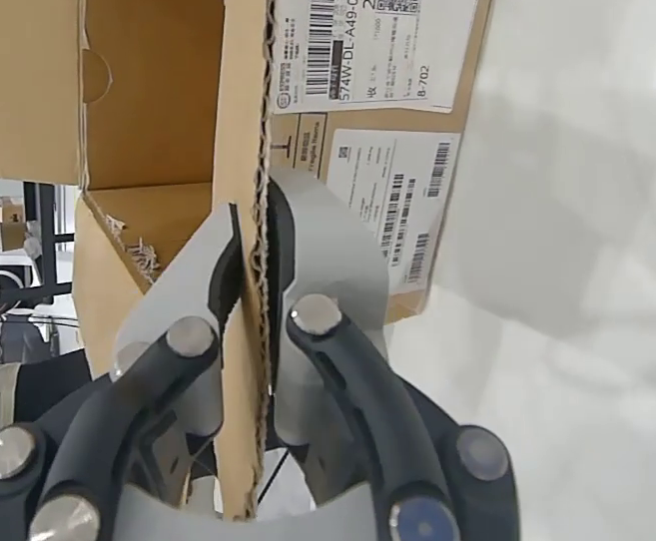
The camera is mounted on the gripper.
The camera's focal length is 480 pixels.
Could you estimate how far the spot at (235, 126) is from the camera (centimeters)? It's roughly 11 centimeters from the lens.
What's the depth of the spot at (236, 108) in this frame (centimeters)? 11 centimeters, roughly.
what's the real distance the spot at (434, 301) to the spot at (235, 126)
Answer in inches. Somewhere around 9 inches.
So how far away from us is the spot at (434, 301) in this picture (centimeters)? Maybe 33 centimeters.
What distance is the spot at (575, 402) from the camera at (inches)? Estimated at 11 inches.
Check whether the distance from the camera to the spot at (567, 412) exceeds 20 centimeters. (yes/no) yes
